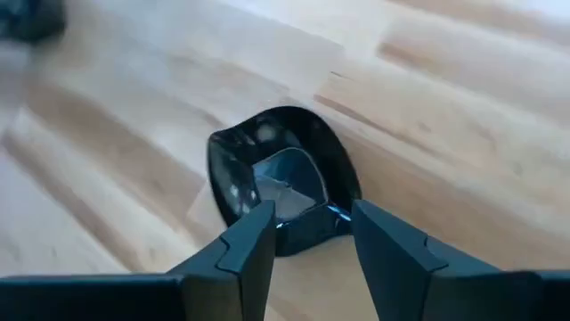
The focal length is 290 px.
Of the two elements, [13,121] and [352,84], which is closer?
[352,84]

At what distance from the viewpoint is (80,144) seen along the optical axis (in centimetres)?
25.7

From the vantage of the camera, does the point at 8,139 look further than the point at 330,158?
Yes

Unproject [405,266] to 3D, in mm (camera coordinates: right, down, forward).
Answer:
(27, 24, 66)

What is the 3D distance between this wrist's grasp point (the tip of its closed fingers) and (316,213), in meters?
0.055

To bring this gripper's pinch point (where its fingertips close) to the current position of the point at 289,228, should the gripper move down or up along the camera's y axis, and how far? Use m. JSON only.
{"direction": "down", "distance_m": 0.020}

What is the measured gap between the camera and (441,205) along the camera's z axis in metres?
0.172

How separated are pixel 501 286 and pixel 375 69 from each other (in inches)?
7.28

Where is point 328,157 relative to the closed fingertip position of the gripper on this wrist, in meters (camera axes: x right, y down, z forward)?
(0.013, -0.020, 0.063)

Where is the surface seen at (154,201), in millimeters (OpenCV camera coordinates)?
(-105, 32, 224)

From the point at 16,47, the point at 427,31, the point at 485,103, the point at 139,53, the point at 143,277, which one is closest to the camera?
the point at 143,277

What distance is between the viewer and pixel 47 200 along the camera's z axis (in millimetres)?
252

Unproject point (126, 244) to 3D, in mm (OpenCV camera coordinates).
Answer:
(-126, 65, 221)

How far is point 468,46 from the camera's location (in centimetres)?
19.0

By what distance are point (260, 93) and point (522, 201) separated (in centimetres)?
18.2

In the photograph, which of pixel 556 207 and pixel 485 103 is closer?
pixel 556 207

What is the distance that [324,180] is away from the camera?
169mm

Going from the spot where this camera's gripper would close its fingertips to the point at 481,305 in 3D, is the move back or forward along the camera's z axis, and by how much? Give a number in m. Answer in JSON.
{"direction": "back", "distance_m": 0.065}

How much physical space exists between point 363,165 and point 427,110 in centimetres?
5.5

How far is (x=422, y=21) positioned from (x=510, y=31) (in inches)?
2.14

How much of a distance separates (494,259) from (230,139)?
16.9 centimetres

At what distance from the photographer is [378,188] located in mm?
184

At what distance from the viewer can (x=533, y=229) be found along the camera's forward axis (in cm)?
15.8

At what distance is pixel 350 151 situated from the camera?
7.63 inches

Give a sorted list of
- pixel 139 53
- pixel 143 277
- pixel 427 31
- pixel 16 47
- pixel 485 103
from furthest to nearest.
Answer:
pixel 16 47 > pixel 139 53 > pixel 427 31 > pixel 485 103 > pixel 143 277

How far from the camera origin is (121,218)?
0.228m

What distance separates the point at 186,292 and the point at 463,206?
17.7cm
